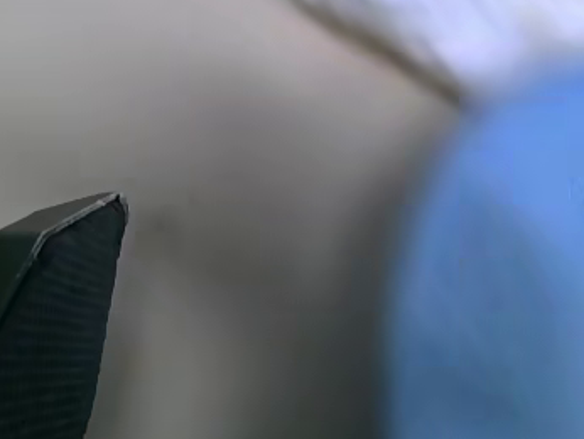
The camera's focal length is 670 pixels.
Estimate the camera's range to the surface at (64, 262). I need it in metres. 0.078 metres
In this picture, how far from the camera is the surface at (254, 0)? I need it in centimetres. 17.6 centimetres
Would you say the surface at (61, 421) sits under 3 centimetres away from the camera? no
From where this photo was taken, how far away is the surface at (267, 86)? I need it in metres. 0.163 metres
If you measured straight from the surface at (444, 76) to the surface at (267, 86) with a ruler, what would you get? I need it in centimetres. 4.5 centimetres
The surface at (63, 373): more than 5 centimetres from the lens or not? yes
